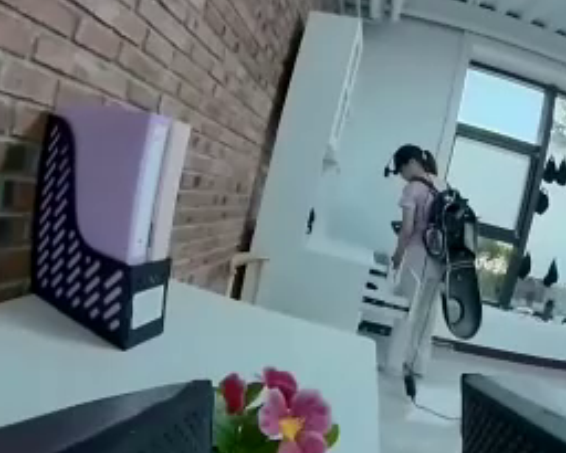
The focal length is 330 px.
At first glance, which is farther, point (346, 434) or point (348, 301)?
point (348, 301)

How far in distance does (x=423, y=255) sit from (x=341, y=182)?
992mm

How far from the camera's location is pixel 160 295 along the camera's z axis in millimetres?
509

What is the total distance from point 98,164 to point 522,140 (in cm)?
320.1

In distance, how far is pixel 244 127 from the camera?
133.8 centimetres

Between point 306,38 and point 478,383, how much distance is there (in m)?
1.73

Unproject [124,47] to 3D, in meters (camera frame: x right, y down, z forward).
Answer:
(-0.335, -0.362, 0.620)

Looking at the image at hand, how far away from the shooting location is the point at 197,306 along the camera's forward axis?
693 millimetres

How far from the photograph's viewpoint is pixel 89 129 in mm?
461

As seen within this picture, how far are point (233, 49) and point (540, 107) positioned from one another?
2.90 meters

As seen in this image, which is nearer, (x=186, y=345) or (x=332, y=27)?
(x=186, y=345)

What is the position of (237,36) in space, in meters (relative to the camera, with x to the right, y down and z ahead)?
(-0.170, -0.643, 1.047)

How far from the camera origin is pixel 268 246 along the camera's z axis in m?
1.61

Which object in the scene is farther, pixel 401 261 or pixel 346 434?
pixel 401 261

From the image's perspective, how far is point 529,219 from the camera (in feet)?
8.19

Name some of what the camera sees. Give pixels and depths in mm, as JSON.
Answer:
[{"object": "flowers", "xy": [268, 425], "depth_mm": 190}]

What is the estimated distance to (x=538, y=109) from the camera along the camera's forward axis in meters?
2.40

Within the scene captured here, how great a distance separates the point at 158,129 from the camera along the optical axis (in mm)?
430
